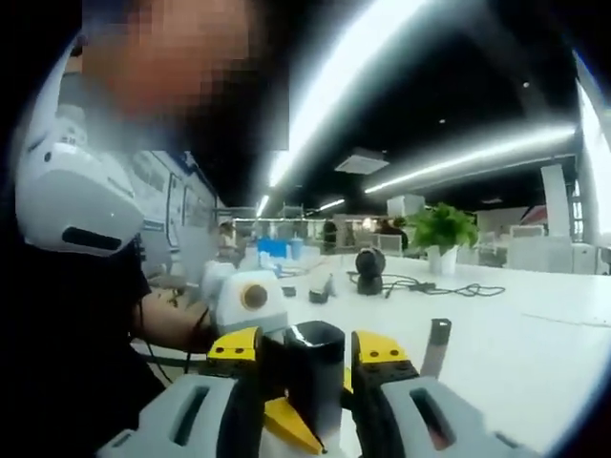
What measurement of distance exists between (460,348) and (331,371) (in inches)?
11.36

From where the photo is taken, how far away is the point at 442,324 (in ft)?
0.567

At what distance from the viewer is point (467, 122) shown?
195.7 centimetres

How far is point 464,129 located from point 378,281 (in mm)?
3128

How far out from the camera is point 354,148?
339.1 cm

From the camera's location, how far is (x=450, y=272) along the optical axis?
72.5 centimetres

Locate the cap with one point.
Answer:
(313,367)

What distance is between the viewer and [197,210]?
3.451 metres

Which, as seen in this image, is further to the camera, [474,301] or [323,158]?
[323,158]

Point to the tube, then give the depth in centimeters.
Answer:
(435, 347), 16.9 centimeters

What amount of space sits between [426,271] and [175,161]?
121.99 inches

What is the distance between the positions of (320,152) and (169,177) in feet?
8.801

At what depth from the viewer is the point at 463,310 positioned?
1.161 ft

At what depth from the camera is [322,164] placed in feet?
13.720

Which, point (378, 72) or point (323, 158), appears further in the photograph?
point (323, 158)

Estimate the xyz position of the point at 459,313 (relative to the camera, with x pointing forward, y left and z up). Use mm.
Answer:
(346, -327, -176)

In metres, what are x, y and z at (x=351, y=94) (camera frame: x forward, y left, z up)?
(2.033, -0.458, 1.734)

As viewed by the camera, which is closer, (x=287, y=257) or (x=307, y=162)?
(x=287, y=257)

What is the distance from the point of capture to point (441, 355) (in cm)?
16.5
